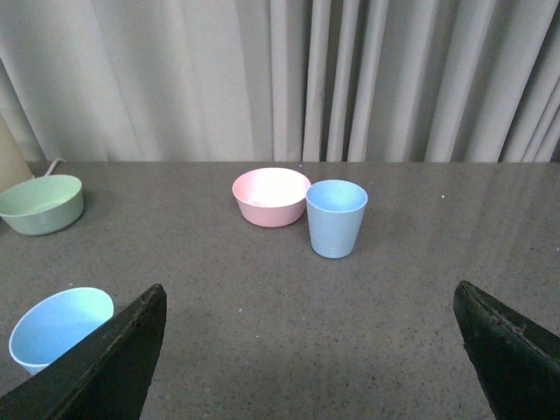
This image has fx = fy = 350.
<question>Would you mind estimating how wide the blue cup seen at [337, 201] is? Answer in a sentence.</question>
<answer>The breadth of the blue cup seen at [337, 201] is about 6.5 cm.</answer>
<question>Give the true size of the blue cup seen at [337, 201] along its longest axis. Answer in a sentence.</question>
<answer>Along its longest axis, the blue cup seen at [337, 201] measures 10.4 cm.</answer>
